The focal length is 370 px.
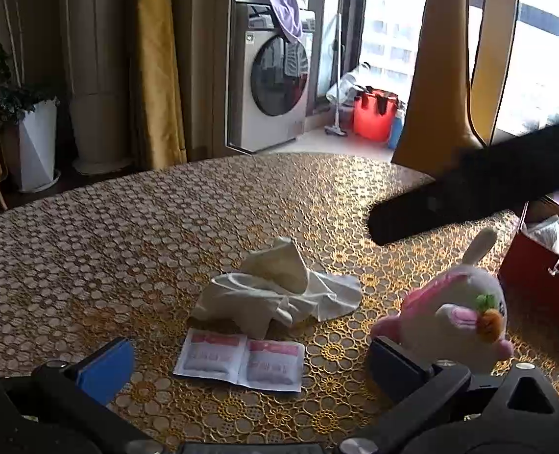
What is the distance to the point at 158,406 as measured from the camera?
22.1 cm

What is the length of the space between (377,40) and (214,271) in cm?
265.1

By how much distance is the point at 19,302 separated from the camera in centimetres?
28.0

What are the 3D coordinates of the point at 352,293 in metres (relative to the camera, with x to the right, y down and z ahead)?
(0.069, 0.061, 0.334)

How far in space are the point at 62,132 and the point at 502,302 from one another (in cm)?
180.2

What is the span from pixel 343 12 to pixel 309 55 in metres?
0.679

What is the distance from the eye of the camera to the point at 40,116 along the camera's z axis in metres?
1.227

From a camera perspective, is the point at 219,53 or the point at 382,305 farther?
the point at 219,53

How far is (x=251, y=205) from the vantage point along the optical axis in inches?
18.19

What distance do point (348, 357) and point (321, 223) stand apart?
199mm

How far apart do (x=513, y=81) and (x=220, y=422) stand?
2.553 meters

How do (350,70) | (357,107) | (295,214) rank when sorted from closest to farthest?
1. (295,214)
2. (357,107)
3. (350,70)

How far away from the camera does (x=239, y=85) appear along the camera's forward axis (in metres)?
1.629

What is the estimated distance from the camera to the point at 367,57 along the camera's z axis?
2.520m

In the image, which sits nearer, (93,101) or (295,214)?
(295,214)

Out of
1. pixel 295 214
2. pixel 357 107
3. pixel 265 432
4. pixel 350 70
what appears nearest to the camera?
pixel 265 432

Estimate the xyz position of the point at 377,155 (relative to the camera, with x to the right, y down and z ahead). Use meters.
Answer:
(0.597, -0.437, 2.147)

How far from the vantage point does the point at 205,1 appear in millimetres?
1271

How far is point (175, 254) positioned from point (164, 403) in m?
0.173

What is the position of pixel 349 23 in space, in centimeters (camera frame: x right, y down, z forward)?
(52.5, -147.8, 233.8)

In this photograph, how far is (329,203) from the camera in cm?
48.6

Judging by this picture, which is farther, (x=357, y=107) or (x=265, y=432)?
(x=357, y=107)

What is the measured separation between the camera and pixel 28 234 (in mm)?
368
